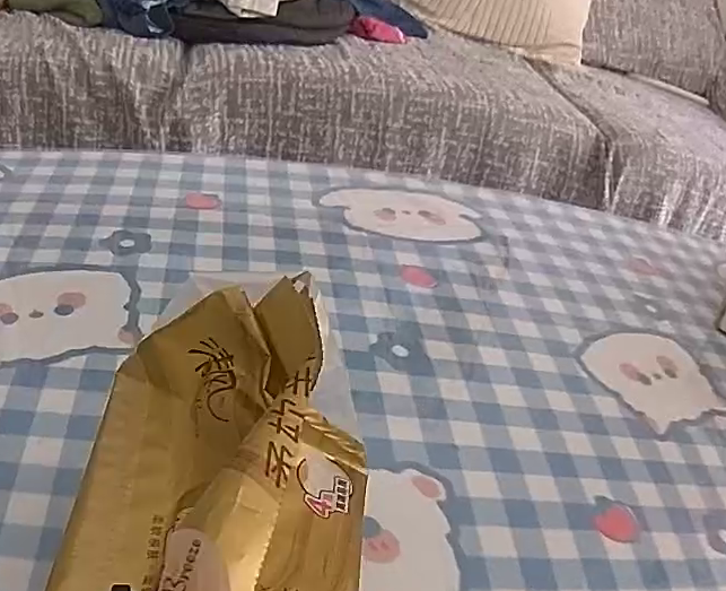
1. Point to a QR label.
not visible
2. Using depth, how far is the grey sofa at (264, 87) from the spot at pixel (132, 419)? Report lengths in inches. Digits only.
33.0
